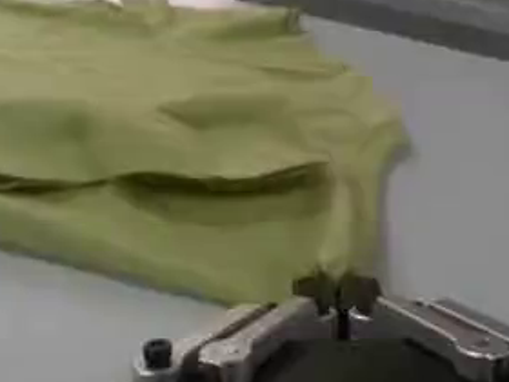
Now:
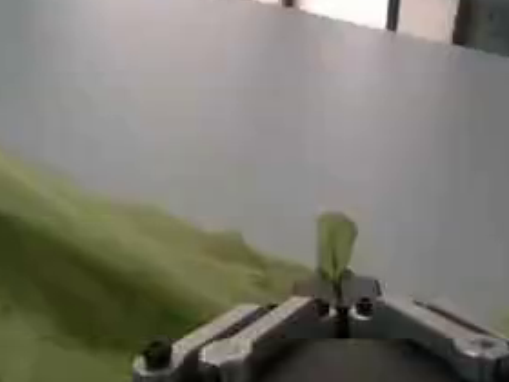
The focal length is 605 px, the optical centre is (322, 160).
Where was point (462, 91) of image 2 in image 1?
[202, 26]
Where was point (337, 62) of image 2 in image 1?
out of view
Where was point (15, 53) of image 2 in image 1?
out of view
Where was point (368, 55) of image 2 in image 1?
out of view
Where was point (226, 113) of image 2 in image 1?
out of view
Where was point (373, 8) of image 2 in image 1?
out of view
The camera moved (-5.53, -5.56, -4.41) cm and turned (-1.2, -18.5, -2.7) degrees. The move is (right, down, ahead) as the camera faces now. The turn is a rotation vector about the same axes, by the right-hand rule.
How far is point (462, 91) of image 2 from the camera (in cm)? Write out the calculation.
In image 1: (202, 26)
Lens distortion: small
Without the rotation = (202, 26) rotated by (1.2, 18.5, 2.7) degrees = (406, 13)
Disparity in y = 13 - 91 = -78 px
Pixels from centre = 13 - 160 = -147 px
Depth = (focal length · move down - pixels from centre · move ahead) / disparity = (605 · (-5.56) - (-147) · (-4.41)) / (-78) = (-3363.8 - 648.27) / (-78) = -4012.07 / (-78) = 51.4 cm
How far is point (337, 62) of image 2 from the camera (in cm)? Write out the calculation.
In image 1: out of view, so can't triangulate
Estimated depth ≈ 56.4 cm
